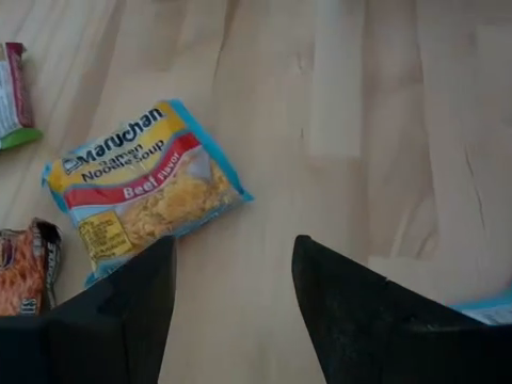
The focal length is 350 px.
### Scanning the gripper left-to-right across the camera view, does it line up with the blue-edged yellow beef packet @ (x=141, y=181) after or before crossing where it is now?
before

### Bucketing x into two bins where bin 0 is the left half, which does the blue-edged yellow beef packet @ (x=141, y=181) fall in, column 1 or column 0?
column 0

